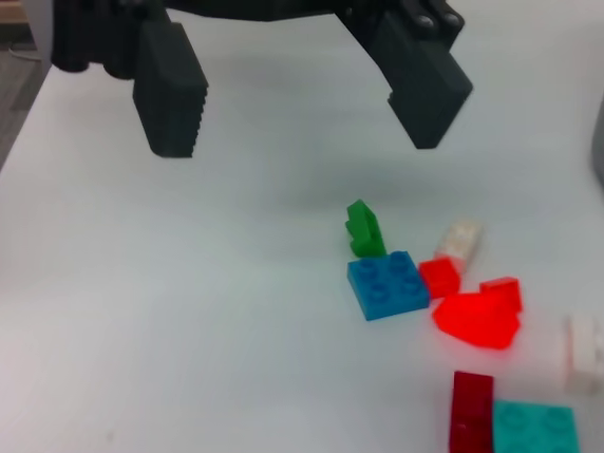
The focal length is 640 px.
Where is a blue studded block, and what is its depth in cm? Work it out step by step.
Pixel: (389, 287)
Edge pixels: (355, 292), (419, 277)
Size in pixels = sqrt((419 - 355)^2 + (292 - 277)^2) = 66 px
True size ≈ 3.1 cm
Depth = focal length * true size / size in pixels = 640 * 3.1 / 66 = 30.1 cm
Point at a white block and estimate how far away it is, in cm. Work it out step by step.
Pixel: (584, 356)
Edge pixels: (584, 317), (584, 392)
Size in pixels = 392 - 317 = 75 px
True size ≈ 3.3 cm
Depth = focal length * true size / size in pixels = 640 * 3.3 / 75 = 28.2 cm
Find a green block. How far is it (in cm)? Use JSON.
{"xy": [363, 224], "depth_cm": 32.4}
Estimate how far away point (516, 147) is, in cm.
39.9
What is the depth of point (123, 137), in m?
0.41
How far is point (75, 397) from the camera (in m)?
0.27
